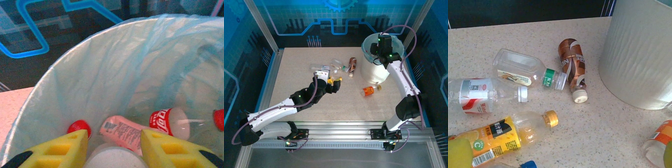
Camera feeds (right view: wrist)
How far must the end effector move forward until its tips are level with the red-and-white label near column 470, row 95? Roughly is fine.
0.23 m.
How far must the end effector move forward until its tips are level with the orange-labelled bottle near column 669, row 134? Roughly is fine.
0.20 m.
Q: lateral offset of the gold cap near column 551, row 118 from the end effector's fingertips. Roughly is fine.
0.03 m to the left.
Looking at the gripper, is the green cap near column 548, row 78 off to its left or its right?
Left.
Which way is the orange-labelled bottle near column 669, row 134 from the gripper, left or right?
Right.
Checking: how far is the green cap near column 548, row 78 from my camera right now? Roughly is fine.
0.43 m.
